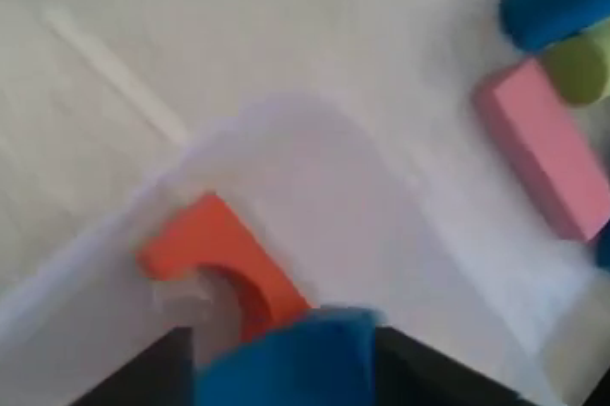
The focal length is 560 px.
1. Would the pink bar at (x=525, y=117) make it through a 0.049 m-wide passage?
yes
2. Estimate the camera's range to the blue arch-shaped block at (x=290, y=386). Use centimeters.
Somewhere near 13.2 cm.
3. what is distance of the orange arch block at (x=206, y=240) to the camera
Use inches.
6.8 in or so.
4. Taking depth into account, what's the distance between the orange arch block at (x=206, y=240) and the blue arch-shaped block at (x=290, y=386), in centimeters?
Roughly 5.9 cm in a straight line.
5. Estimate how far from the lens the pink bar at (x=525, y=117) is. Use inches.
It's about 8.7 in away.
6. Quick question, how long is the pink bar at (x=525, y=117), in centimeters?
It comes to about 7.8 cm.
